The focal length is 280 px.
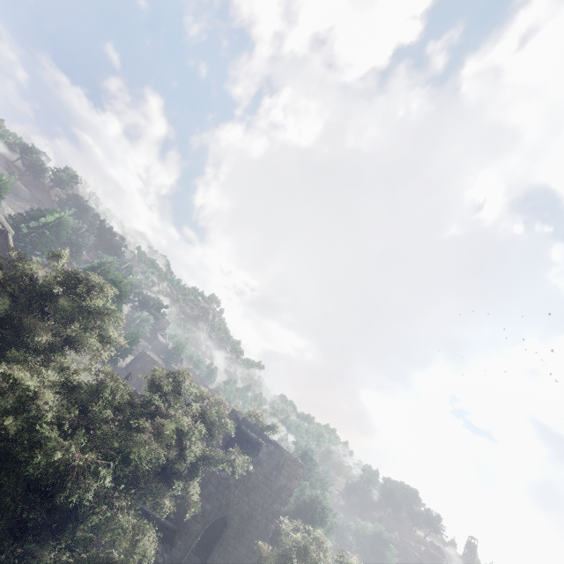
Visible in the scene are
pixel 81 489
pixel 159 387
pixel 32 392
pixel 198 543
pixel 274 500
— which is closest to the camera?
pixel 81 489

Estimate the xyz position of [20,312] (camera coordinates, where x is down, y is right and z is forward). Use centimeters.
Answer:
(145, -1244, 1342)

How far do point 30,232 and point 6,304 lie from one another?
33675 millimetres

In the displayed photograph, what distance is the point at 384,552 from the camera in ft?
232

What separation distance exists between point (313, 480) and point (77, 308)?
4421 cm

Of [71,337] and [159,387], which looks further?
[71,337]

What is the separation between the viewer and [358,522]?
248 feet

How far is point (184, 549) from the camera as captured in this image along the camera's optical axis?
18578mm

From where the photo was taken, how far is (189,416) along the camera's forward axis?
47.7 feet

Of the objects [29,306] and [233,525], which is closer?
[29,306]

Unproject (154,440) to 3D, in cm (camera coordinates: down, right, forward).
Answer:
(562, -453, 1002)

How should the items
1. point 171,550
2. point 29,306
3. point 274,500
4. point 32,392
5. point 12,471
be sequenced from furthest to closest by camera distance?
1. point 274,500
2. point 171,550
3. point 29,306
4. point 32,392
5. point 12,471

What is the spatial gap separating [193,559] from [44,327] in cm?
2101

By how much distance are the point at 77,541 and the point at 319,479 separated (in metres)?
44.0

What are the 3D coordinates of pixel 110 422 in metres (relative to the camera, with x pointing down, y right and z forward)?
(4.92, -6.00, 9.87)

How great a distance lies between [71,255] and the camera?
53.5 meters

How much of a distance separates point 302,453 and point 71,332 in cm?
4117

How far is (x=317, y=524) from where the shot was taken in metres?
31.1

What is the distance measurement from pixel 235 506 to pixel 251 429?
7250 mm

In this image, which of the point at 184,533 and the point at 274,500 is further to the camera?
the point at 274,500

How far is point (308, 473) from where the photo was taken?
1768 inches

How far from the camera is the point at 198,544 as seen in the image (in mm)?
23734

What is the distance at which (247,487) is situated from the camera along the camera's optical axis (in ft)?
69.1
